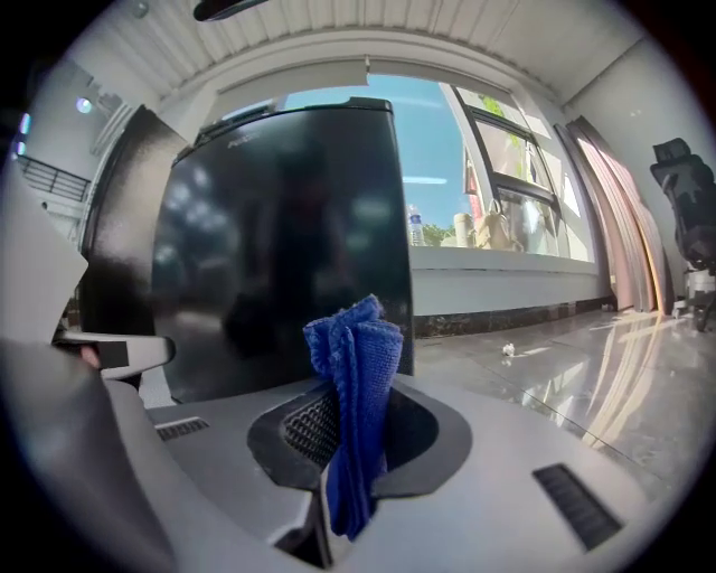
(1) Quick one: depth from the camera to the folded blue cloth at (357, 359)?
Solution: 8.0 cm
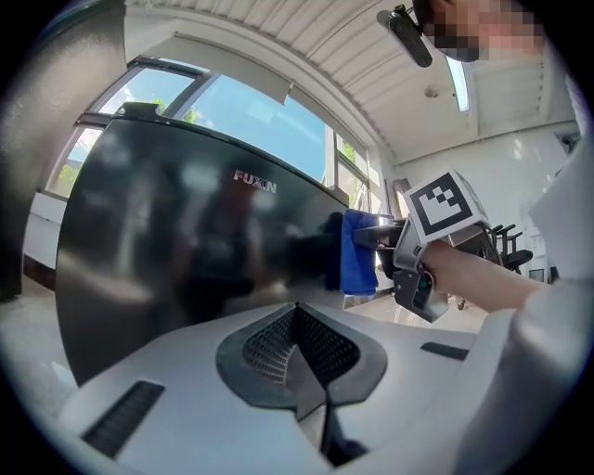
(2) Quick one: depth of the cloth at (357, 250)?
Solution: 23.9 cm
